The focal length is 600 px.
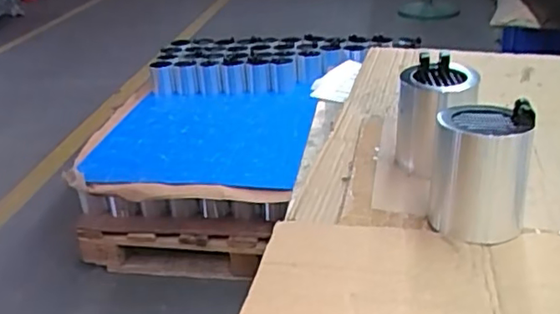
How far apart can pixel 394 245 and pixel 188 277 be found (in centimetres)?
127.1

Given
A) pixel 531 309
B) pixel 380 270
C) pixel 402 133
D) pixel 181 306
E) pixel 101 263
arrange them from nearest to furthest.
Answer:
pixel 531 309
pixel 380 270
pixel 402 133
pixel 181 306
pixel 101 263

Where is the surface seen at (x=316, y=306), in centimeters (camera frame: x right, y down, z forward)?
(3.0, 12.3, 49.1)

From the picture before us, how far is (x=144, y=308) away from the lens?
1621mm

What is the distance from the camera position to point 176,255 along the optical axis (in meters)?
1.744

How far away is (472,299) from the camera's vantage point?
1.621 ft

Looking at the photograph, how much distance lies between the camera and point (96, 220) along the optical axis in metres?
1.828

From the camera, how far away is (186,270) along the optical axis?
68.95 inches

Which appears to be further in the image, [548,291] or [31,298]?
[31,298]

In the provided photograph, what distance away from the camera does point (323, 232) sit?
1.958 ft

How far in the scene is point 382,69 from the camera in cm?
99.8

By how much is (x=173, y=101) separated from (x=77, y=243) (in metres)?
0.755

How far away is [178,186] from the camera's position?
5.376 ft

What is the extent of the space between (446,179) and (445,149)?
30 mm

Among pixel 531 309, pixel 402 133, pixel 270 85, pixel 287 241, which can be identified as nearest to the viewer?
pixel 531 309

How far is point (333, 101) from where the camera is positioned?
0.956 m

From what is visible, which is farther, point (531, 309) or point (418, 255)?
point (418, 255)

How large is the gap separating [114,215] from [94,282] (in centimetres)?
20.3

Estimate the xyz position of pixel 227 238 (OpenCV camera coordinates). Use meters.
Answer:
(-0.146, 0.227, 1.668)

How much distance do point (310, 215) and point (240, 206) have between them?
3.354 feet

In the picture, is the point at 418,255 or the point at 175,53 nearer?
the point at 418,255

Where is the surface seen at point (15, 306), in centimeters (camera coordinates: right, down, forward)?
(-77.5, 43.9, 175.2)

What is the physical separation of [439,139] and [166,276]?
1.324 m
